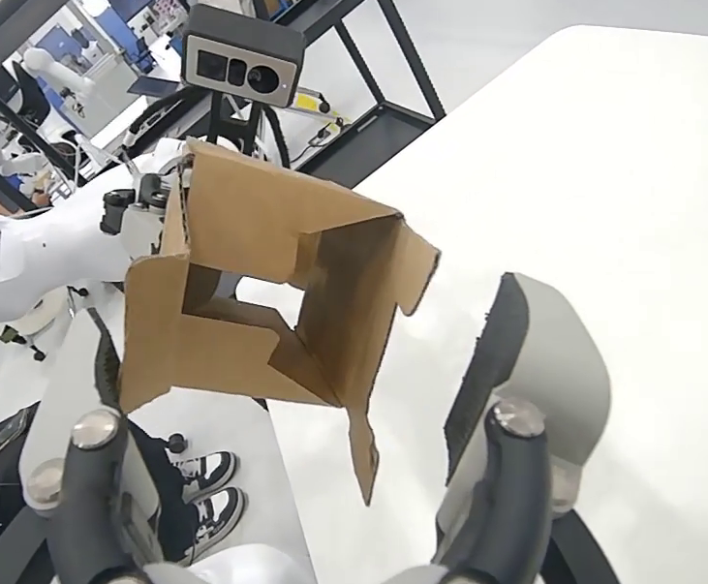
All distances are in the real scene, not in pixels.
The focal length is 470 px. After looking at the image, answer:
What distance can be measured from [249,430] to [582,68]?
1052mm

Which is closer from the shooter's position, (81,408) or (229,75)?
(81,408)

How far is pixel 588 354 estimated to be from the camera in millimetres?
89

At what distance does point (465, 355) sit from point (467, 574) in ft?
1.118

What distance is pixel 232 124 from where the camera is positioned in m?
0.308

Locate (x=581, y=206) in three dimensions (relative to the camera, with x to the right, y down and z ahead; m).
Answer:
(0.201, -0.073, 0.433)

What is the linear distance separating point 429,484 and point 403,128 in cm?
96.1

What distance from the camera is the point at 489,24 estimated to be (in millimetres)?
2147

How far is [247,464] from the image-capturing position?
112.8 cm

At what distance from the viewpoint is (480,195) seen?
20.27 inches

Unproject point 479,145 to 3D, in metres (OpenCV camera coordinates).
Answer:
(0.147, -0.172, 0.573)

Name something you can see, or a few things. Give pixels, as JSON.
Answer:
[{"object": "carton", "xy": [261, 307]}]

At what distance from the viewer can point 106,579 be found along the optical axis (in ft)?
0.201

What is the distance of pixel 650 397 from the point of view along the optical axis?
12.11 inches

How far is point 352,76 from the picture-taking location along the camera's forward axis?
2.526 metres

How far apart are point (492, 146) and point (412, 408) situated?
0.335 meters

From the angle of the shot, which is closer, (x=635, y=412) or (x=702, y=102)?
(x=635, y=412)

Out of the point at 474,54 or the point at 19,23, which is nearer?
the point at 19,23
